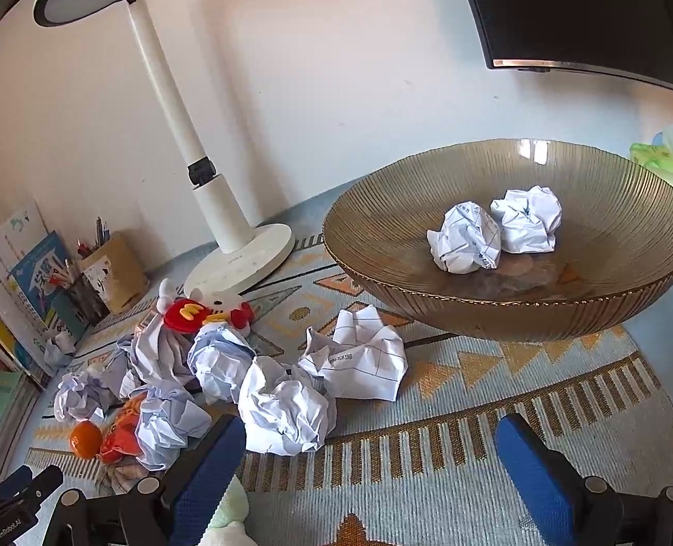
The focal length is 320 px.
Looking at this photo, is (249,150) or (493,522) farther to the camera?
(249,150)

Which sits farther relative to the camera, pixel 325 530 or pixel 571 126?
pixel 571 126

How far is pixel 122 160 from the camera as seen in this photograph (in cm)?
41.7

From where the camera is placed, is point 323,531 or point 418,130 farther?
point 418,130

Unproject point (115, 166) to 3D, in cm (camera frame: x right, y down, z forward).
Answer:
(-36.9, -19.4, 42.2)

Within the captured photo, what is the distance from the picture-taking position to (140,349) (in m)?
0.212

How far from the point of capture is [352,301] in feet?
0.856

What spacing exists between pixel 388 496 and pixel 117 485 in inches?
7.46

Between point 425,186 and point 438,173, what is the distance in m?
0.022

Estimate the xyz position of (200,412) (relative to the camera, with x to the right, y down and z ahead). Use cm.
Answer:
(-8.8, 8.4, 17.6)

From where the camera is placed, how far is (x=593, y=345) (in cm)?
14.3

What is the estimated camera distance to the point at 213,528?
10.9 cm

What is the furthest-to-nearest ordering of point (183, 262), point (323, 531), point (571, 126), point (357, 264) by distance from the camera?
point (183, 262)
point (571, 126)
point (357, 264)
point (323, 531)

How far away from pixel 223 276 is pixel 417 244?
0.729ft

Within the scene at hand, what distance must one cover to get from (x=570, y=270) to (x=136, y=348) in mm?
343

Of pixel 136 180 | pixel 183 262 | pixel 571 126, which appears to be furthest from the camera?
pixel 183 262

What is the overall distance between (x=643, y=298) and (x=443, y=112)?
0.373m

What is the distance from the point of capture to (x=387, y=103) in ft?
1.246

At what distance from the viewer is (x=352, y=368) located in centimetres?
16.1

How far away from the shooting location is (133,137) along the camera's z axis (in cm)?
40.0

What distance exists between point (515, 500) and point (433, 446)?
51 mm

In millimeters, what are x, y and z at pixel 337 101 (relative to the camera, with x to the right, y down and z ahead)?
(-5, -229, 383)

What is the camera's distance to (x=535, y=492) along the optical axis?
0.198 feet
